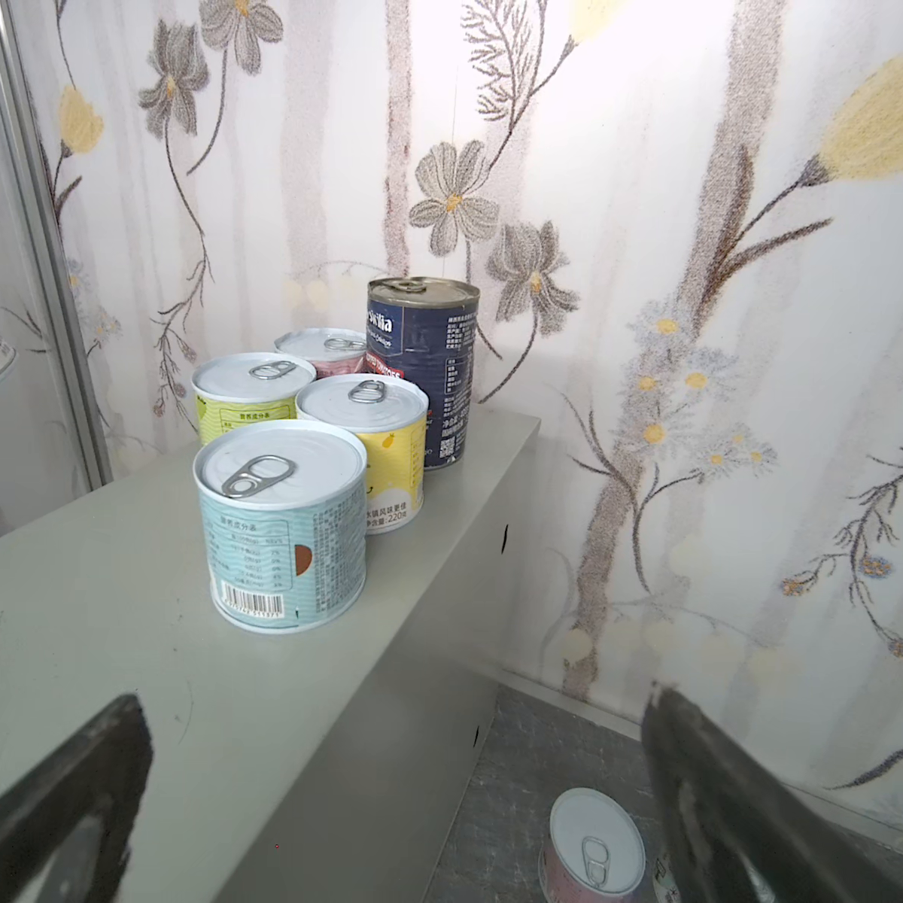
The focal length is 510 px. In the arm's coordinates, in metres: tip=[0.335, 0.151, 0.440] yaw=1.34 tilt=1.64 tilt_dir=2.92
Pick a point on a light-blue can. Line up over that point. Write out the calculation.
Light-blue can: at (283, 472)
Going straight down, the gripper lands: below the image
Offset right in the image ≈ -0.046 m
Offset up in the image ≈ 0.130 m
Image right, in the arm's axes = (cos(yaw), sin(yaw)) = (cos(1.34), sin(1.34)) = (0.229, 0.973)
Image up, in the arm's axes = (-sin(yaw), cos(yaw)) = (-0.973, 0.229)
Move = offset right × image right + offset up × image up = -0.046 × (0.229, 0.973) + 0.130 × (-0.973, 0.229) = (-0.137, -0.015) m
Goal = tip + move = (0.335, 0.151) + (-0.137, -0.015) = (0.198, 0.136) m
Distance to move = √((-0.137)² + (-0.015)²) = 0.138 m
Already lined up (within 0.02 m)? 0.138 ≥ 0.02, so no
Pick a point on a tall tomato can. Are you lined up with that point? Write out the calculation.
Tall tomato can: at (418, 308)
Going straight down, the gripper lands: below the image
Offset right in the image ≈ 0.016 m
Offset up in the image ≈ 0.235 m
Image right, in the arm's axes = (cos(yaw), sin(yaw)) = (cos(1.34), sin(1.34)) = (0.229, 0.973)
Image up, in the arm's axes = (-sin(yaw), cos(yaw)) = (-0.973, 0.229)
Move = offset right × image right + offset up × image up = 0.016 × (0.229, 0.973) + 0.235 × (-0.973, 0.229) = (-0.225, 0.069) m
Goal = tip + move = (0.335, 0.151) + (-0.225, 0.069) = (0.110, 0.220) m
Distance to move = √((-0.225)² + 0.069²) = 0.235 m
Lined up (within 0.02 m)? 0.235 ≥ 0.02, so no
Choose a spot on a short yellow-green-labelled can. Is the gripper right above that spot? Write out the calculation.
Short yellow-green-labelled can: at (248, 387)
Going straight down, the gripper lands: below the image
Offset right in the image ≈ -0.084 m
Offset up in the image ≈ 0.223 m
Image right, in the arm's axes = (cos(yaw), sin(yaw)) = (cos(1.34), sin(1.34)) = (0.229, 0.973)
Image up, in the arm's axes = (-sin(yaw), cos(yaw)) = (-0.973, 0.229)
Move = offset right × image right + offset up × image up = -0.084 × (0.229, 0.973) + 0.223 × (-0.973, 0.229) = (-0.236, -0.031) m
Goal = tip + move = (0.335, 0.151) + (-0.236, -0.031) = (0.099, 0.120) m
Distance to move = √((-0.236)² + (-0.031)²) = 0.238 m
Lined up (within 0.02 m)? 0.238 ≥ 0.02, so no
